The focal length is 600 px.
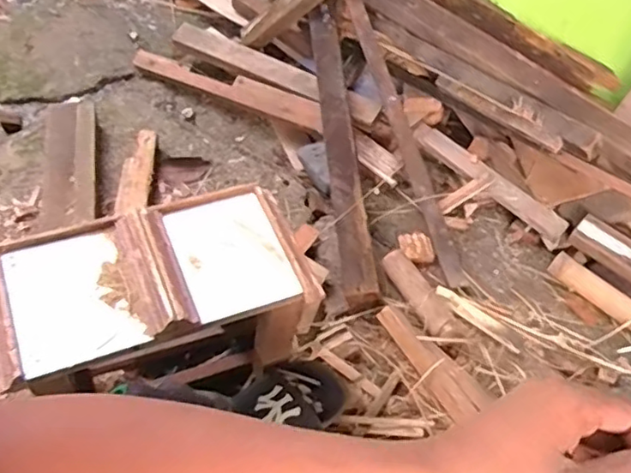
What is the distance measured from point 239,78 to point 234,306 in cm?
77.9

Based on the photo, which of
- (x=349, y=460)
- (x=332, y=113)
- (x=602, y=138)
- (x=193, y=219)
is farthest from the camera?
(x=332, y=113)

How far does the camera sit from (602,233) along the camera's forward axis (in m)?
1.150

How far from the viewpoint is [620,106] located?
1.279 m

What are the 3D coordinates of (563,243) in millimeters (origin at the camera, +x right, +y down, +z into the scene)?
(484, 14, 1177)

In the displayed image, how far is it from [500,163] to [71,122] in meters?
0.912

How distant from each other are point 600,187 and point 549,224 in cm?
13.3

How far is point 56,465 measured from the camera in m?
0.315

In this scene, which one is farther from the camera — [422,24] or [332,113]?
[422,24]

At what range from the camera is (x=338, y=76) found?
1251 millimetres

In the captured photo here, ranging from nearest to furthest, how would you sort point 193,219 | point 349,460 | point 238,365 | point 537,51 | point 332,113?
point 349,460 < point 193,219 < point 238,365 < point 332,113 < point 537,51

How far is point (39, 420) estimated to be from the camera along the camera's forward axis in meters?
0.328

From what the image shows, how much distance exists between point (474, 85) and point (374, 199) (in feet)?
0.993

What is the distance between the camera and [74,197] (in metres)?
1.131

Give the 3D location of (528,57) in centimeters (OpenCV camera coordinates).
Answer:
(49.1, -41.2, 138.9)

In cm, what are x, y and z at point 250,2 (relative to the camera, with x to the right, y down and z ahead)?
(-16.5, -59.5, 153.6)

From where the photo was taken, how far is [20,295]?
717mm

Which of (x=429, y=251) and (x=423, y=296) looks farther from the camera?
(x=429, y=251)

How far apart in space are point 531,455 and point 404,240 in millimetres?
870

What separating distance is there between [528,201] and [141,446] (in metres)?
1.034

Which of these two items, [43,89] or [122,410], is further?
[43,89]

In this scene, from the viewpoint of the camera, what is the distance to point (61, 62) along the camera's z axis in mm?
1479

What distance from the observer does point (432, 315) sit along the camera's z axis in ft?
3.358
